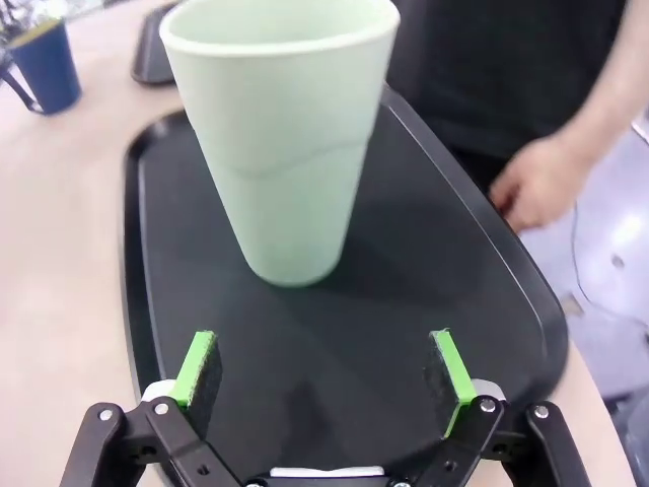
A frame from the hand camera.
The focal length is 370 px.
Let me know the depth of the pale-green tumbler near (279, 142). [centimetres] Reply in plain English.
It's about 12.5 cm away.
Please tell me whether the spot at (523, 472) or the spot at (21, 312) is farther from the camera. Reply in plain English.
The spot at (21, 312) is further.
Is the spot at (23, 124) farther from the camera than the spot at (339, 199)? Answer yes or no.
Yes.
